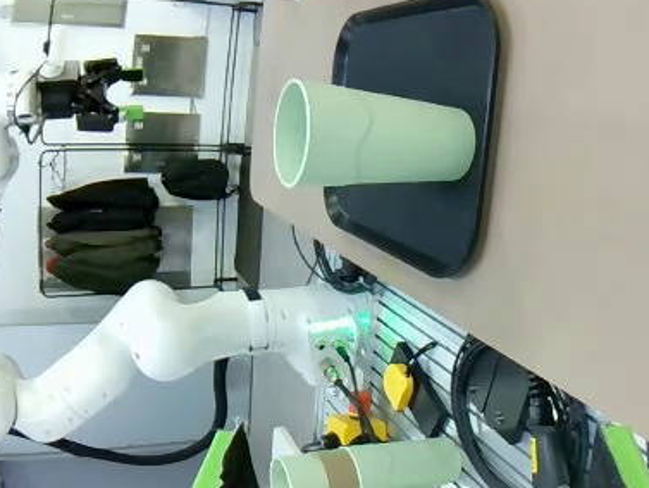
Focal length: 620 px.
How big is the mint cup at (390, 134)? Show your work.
Actual size ≈ 17.4 cm
Edges: (272, 134), (474, 134)
Size in the image = 474 - 272 = 202 px
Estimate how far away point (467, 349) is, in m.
0.776
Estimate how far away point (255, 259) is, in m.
4.294
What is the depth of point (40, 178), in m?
3.737
